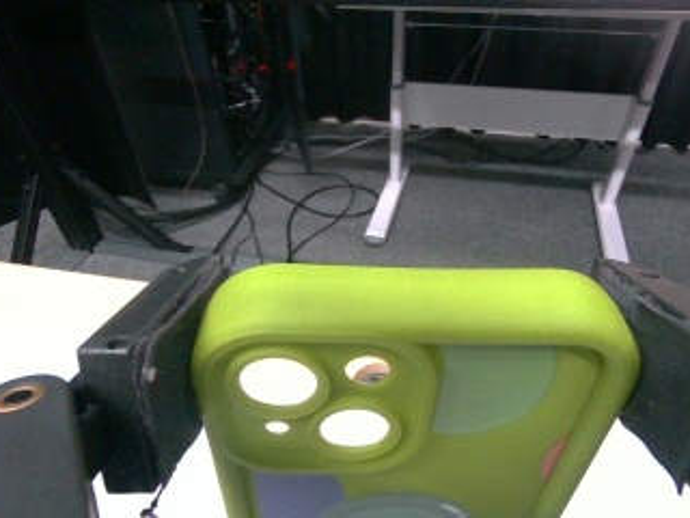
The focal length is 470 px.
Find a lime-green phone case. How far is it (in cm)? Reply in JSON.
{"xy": [412, 391], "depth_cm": 7.8}
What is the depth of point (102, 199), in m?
1.46
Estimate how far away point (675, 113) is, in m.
1.88
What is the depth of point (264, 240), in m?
1.59
